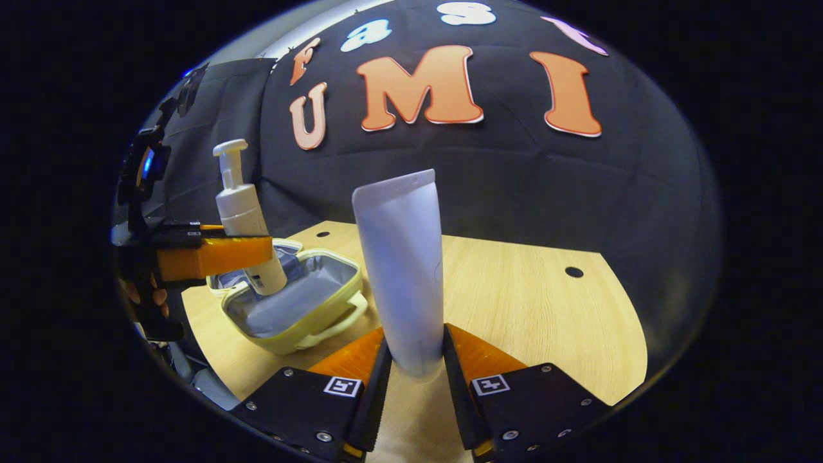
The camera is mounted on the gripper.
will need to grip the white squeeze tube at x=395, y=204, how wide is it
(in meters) 0.034 m
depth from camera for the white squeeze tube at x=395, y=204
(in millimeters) 76 mm
